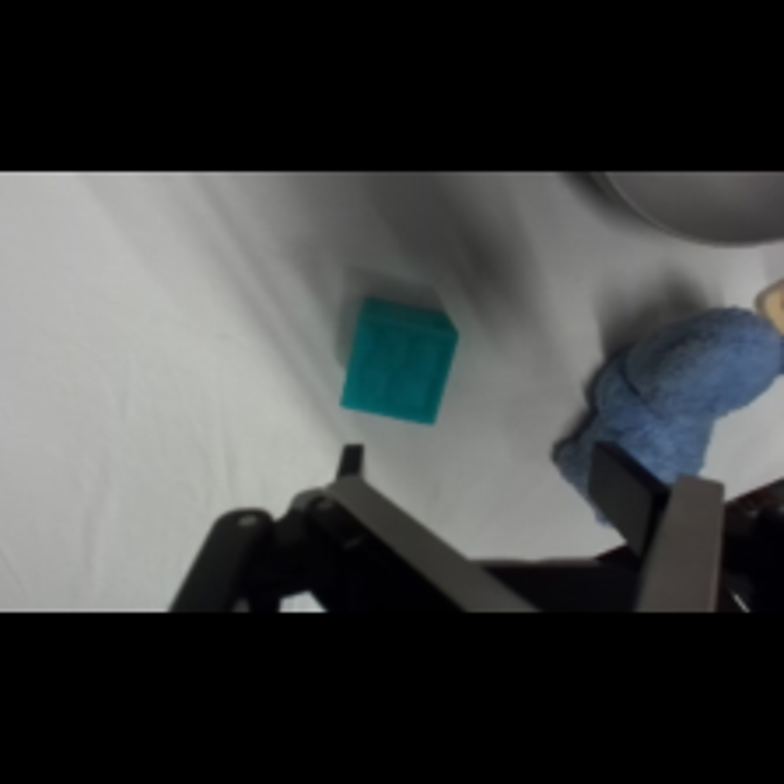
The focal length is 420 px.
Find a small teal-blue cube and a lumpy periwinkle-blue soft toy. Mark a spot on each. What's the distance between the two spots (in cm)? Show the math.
Small teal-blue cube: pixel (400, 358), depth: about 23.6 cm
Lumpy periwinkle-blue soft toy: pixel (684, 393), depth: about 22.9 cm
Gap across the image: about 15.4 cm
Depth gap = 23.6 - 22.9 = 0.7 cm
Total distance = sqrt(gap across the image^2 + depth gap^2) = sqrt(15.4^2 + 0.7^2) = 15.4 cm
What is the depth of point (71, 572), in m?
0.344
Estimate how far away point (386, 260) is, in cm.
25.7
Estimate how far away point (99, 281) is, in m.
0.262
